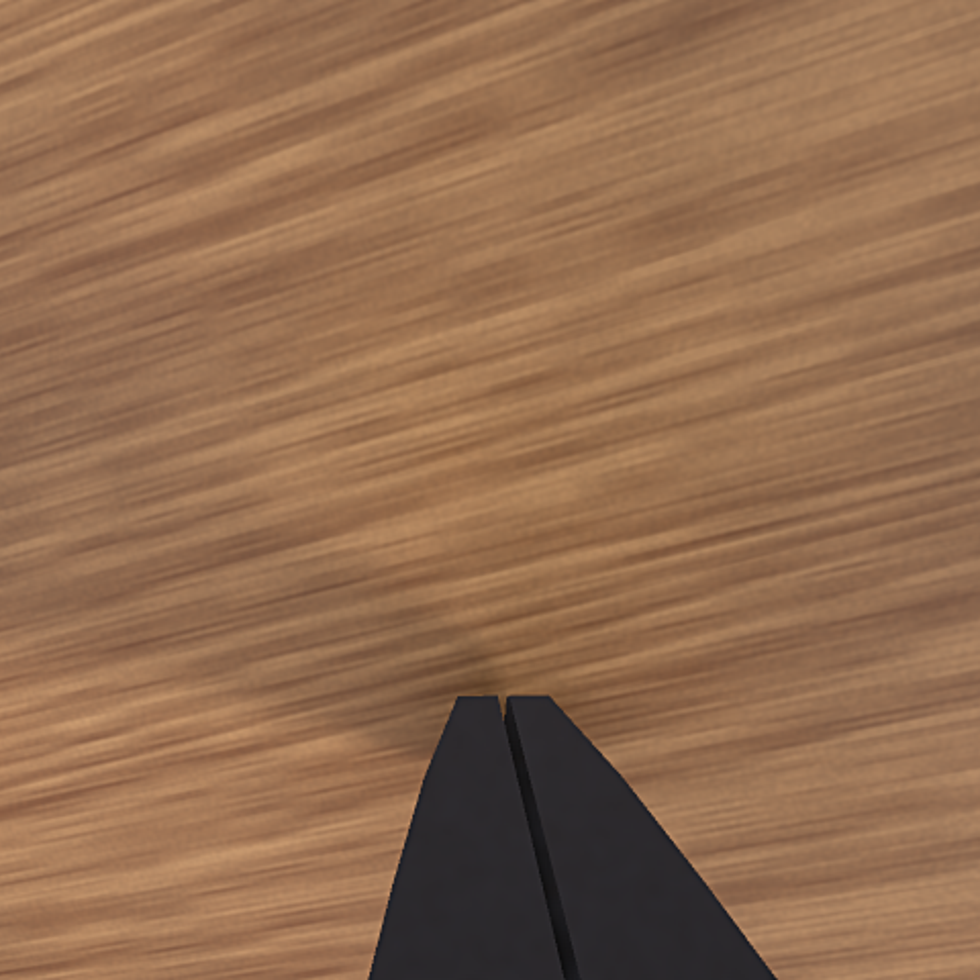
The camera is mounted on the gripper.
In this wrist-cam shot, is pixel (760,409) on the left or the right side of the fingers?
Right
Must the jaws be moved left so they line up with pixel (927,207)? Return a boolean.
False
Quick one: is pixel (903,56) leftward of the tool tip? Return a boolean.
False
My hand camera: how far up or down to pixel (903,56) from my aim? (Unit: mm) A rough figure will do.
Up 60 mm
